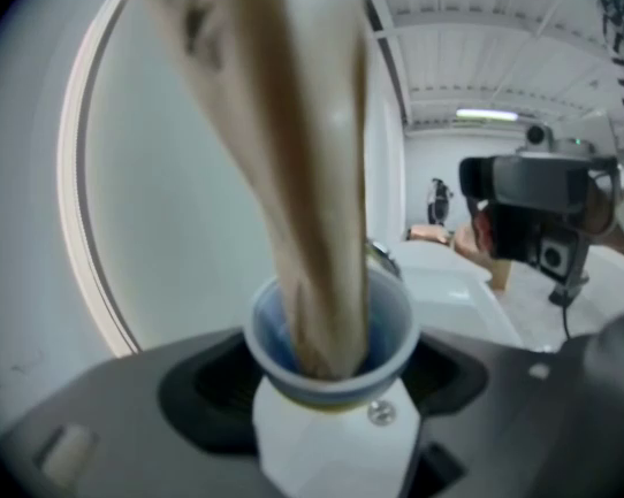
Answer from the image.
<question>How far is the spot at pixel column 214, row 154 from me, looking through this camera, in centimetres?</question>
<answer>Roughly 31.6 cm.</answer>
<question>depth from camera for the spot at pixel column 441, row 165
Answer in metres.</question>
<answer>Its depth is about 3.056 m.</answer>
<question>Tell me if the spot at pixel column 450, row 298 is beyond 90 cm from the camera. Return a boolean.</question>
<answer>False</answer>
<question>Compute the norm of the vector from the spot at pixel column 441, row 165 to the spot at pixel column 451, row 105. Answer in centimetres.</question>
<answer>About 134.8 cm apart.</answer>
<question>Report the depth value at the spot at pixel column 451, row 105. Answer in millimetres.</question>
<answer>Roughly 2018 mm.</answer>
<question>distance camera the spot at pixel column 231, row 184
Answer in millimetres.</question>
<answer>Roughly 365 mm from the viewpoint.</answer>
